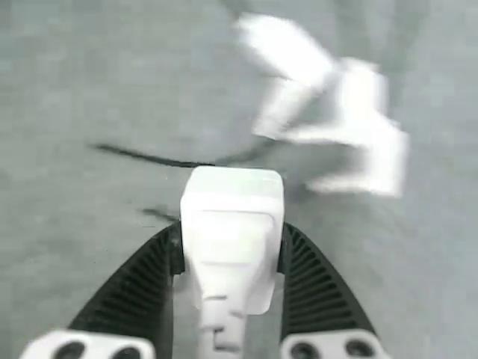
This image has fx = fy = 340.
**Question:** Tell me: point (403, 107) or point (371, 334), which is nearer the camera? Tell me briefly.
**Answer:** Point (371, 334), by the look of it.

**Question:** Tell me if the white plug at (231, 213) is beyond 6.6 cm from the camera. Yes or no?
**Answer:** Yes

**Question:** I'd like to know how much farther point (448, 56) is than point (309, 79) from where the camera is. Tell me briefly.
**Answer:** by 6.5 cm

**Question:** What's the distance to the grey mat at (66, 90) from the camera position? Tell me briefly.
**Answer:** Roughly 19.4 cm from the viewpoint.

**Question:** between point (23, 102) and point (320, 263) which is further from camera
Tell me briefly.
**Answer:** The more distant is point (23, 102).

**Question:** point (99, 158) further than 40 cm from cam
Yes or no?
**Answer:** No

